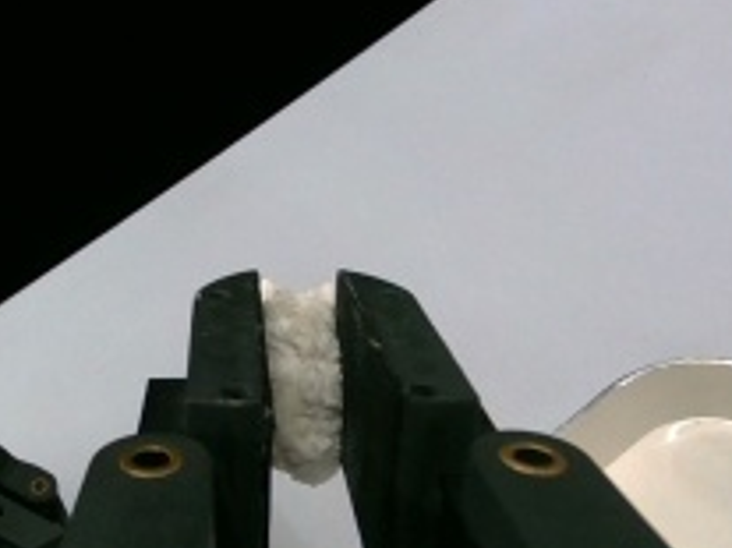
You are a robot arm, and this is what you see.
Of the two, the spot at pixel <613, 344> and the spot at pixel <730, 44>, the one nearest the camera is the spot at pixel <613, 344>.
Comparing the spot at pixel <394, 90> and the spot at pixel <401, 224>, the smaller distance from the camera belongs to the spot at pixel <401, 224>.
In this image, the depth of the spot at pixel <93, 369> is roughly three hundred seventy-three millimetres.
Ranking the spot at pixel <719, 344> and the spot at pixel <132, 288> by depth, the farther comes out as the spot at pixel <132, 288>.
